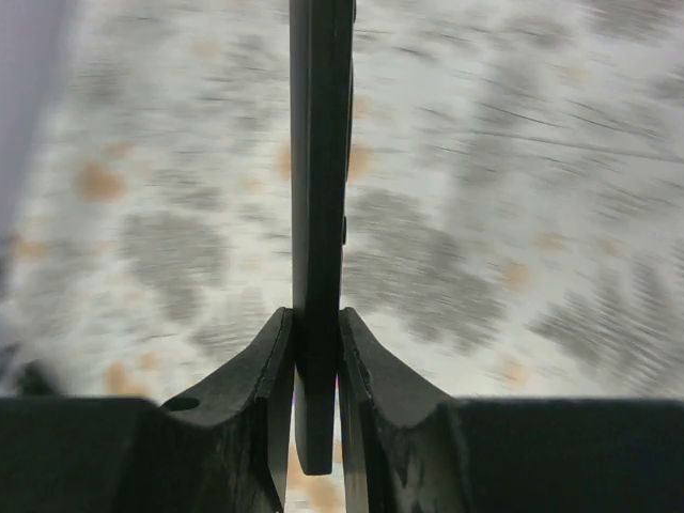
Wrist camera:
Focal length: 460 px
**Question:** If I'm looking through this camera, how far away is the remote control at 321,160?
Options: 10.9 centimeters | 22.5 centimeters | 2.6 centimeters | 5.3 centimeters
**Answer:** 10.9 centimeters

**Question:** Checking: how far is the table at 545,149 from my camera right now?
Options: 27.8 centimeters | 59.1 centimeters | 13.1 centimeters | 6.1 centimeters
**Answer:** 27.8 centimeters

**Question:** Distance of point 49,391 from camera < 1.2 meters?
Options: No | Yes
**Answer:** Yes

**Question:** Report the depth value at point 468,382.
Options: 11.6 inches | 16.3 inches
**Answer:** 11.6 inches

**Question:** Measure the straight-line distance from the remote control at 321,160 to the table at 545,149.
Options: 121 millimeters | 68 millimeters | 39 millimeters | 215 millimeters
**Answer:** 215 millimeters

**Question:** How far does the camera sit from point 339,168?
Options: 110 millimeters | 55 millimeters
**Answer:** 110 millimeters

